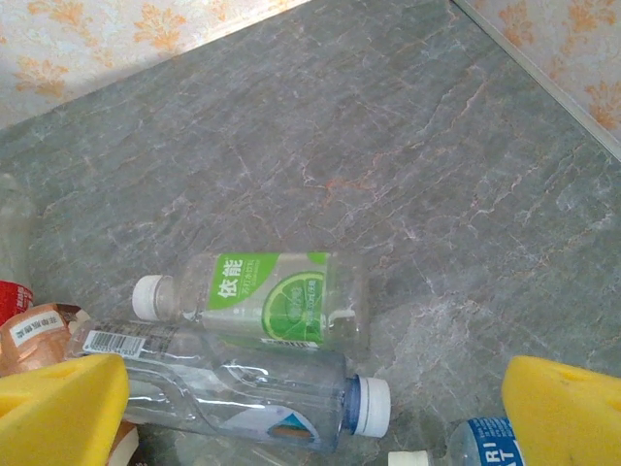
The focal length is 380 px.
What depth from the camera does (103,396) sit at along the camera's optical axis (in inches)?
3.31

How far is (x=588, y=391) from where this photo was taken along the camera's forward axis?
7.1cm

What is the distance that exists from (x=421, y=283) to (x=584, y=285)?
107mm

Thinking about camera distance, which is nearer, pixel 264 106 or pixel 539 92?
pixel 539 92

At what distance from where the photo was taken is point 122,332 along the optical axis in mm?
211

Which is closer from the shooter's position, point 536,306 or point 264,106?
point 536,306

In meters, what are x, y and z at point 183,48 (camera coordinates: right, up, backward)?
(-0.156, 0.217, -0.450)

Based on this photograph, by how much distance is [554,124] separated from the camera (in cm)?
31.4

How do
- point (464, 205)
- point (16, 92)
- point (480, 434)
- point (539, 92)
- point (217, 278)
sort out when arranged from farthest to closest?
1. point (16, 92)
2. point (539, 92)
3. point (464, 205)
4. point (217, 278)
5. point (480, 434)

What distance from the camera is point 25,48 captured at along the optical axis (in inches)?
15.51

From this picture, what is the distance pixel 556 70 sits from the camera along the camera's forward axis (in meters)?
0.382

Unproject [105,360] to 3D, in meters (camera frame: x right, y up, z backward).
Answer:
(-0.047, -0.030, -0.085)

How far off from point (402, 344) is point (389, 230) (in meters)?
0.087

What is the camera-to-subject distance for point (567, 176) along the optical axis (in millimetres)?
291

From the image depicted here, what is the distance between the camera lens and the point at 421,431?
232 mm

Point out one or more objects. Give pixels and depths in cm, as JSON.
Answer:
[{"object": "green lime label", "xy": [267, 306], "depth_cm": 22.7}, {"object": "barcode", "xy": [114, 342], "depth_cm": 20.7}]

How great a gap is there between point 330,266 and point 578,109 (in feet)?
0.861

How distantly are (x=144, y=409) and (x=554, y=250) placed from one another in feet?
0.934
